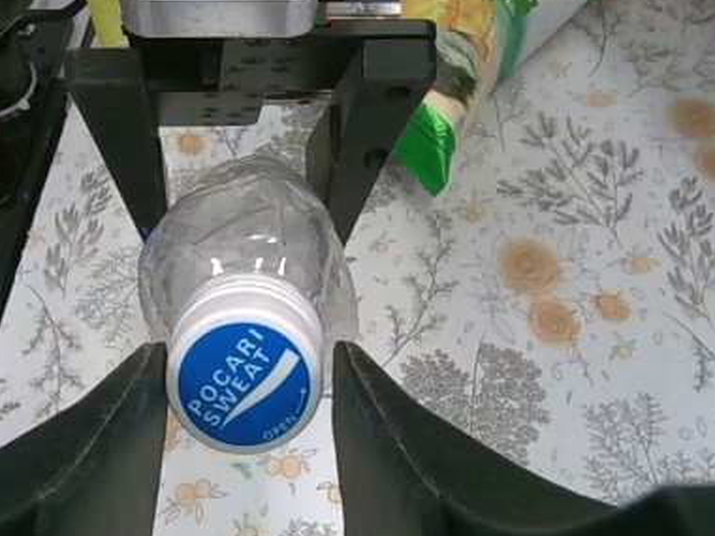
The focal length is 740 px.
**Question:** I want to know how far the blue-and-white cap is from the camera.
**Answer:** About 13.3 cm.

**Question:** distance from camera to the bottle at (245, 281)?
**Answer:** About 14.4 cm.

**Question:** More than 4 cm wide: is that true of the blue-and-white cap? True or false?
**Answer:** False.

